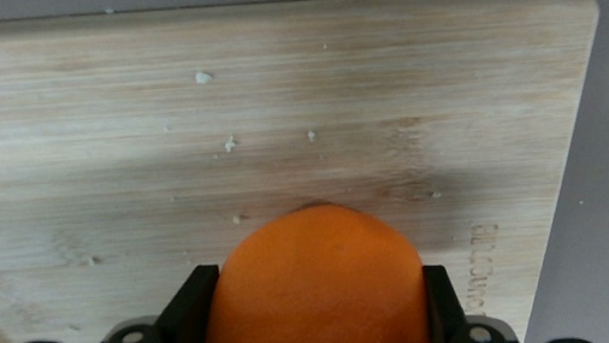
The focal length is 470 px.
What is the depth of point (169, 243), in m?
0.169
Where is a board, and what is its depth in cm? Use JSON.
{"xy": [135, 141], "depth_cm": 14.6}
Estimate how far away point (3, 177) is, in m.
0.151
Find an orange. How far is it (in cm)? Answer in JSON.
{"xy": [319, 300], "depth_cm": 12.3}
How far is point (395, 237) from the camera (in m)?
0.146
